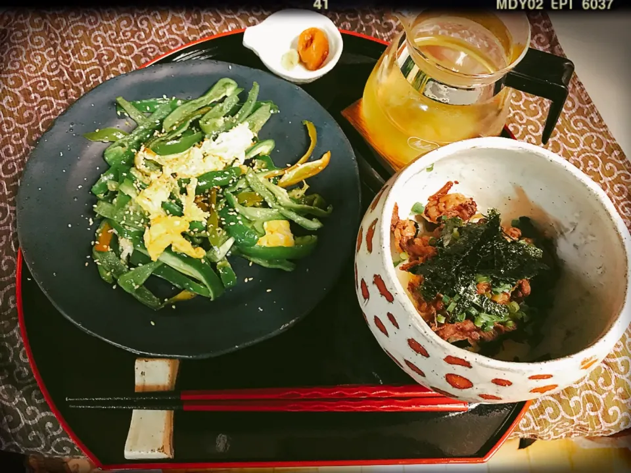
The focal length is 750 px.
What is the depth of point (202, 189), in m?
0.47
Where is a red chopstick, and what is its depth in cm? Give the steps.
Position in the image: (283, 401)
Endpoints: (66, 401), (467, 404)
Size in pixels = sqrt((467 - 66)**2 + (404 - 401)**2) = 401 px
Real size ~ 22.2 cm
Distance = focal length * real size / size in pixels = 750 * 22.2 / 401 = 41.5 cm
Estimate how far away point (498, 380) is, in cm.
33.4
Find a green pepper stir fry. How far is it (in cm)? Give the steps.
Position in the image: (200, 196)
Endpoints: (97, 229), (330, 152)
Size in pixels = sqrt((330 - 97)**2 + (229 - 152)**2) = 245 px
Real size ~ 15.1 cm
Distance = focal length * real size / size in pixels = 750 * 15.1 / 245 = 46.2 cm
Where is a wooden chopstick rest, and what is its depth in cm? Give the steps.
Position in the image: (148, 421)
Endpoints: (147, 458), (158, 359)
Size in pixels = sqrt((158 - 147)**2 + (458 - 359)**2) = 100 px
Real size ~ 5.5 cm
Distance = focal length * real size / size in pixels = 750 * 5.5 / 100 = 41.2 cm
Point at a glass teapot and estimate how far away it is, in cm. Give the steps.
Position in the image: (456, 81)
Endpoints: (361, 112), (566, 59)
Size in pixels = sqrt((566 - 361)**2 + (112 - 59)**2) = 212 px
Real size ~ 12.4 cm
Distance = focal length * real size / size in pixels = 750 * 12.4 / 212 = 43.9 cm
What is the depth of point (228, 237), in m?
0.46
